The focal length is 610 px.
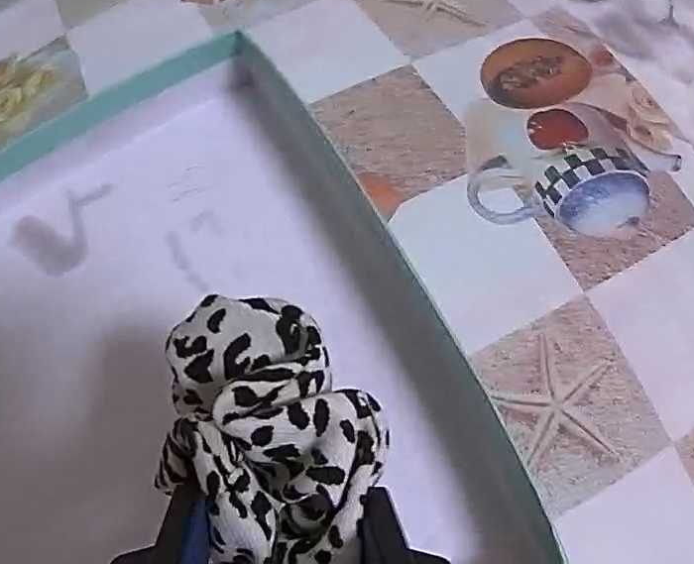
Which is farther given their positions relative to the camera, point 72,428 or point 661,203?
point 661,203

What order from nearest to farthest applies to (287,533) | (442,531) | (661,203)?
(287,533)
(442,531)
(661,203)

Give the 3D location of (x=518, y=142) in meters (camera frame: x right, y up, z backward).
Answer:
(0.069, 0.057, -0.235)

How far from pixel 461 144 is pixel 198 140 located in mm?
107

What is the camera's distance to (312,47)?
265mm

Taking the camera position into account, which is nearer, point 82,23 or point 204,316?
point 204,316

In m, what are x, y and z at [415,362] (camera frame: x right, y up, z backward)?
(0.023, -0.026, -0.197)

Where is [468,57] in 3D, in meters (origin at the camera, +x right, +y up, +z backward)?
(0.056, 0.100, -0.255)

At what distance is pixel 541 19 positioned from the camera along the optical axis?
0.865ft

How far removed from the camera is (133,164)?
9.51 inches

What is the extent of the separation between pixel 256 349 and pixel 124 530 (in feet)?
0.34

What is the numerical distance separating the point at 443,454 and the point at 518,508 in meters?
0.03

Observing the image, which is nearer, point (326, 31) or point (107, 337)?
point (107, 337)

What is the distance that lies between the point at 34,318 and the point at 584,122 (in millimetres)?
238

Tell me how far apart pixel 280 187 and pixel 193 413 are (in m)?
0.12

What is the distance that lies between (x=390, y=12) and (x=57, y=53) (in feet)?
0.57

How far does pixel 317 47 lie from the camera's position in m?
0.27

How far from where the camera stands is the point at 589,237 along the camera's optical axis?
21.6 centimetres

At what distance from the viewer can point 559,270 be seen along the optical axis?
0.695 ft

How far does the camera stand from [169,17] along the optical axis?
0.28 meters

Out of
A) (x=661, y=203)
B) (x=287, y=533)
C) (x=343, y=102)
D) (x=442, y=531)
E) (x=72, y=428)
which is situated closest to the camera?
(x=287, y=533)

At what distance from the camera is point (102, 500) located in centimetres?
18.6

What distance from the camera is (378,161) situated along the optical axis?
23.6 cm
